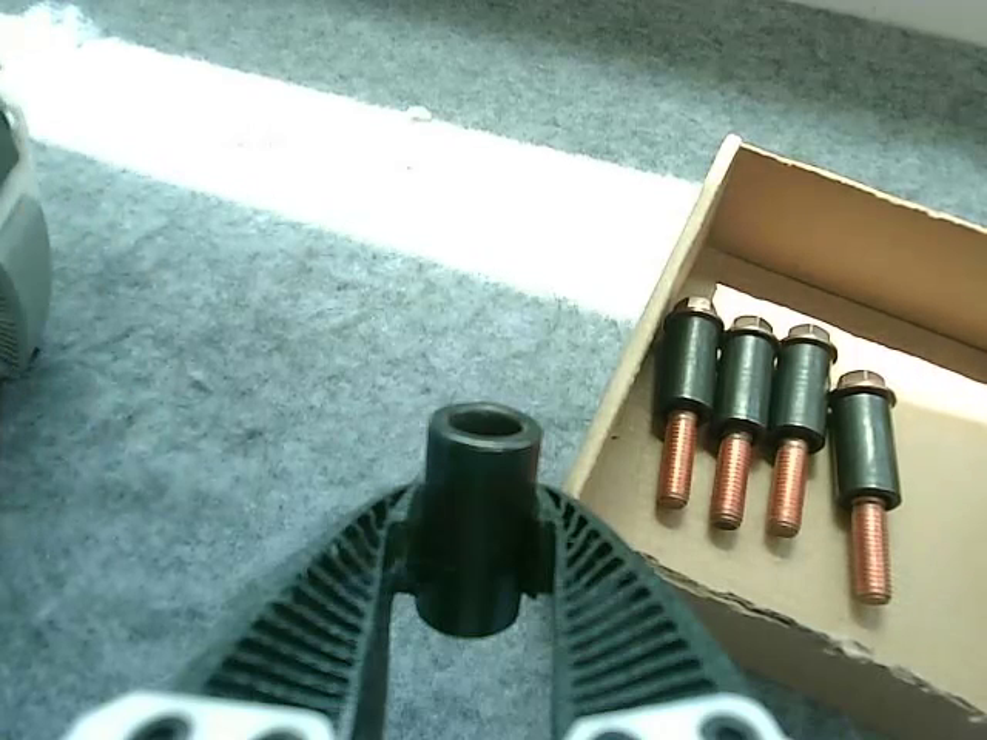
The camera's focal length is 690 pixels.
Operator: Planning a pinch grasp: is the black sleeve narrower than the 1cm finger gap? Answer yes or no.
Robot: No.
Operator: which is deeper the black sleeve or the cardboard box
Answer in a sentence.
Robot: Comparing the black sleeve with the cardboard box, the object at greater depth is the cardboard box.
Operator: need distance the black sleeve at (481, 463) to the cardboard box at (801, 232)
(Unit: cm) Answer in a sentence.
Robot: The distance separating the black sleeve and the cardboard box is roughly 19.7cm.
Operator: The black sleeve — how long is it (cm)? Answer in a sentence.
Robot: Lengthwise, the black sleeve comes in at around 3.9cm.
